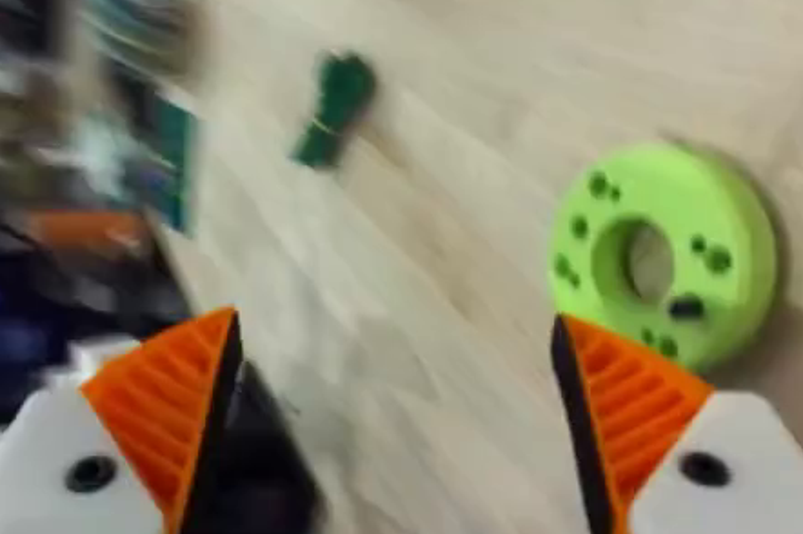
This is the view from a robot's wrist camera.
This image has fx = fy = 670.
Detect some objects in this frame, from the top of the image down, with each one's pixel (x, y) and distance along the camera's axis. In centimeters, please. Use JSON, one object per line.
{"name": "green cable bundle", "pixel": [347, 82], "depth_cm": 44.3}
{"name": "lime green ring", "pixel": [720, 233], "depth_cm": 22.0}

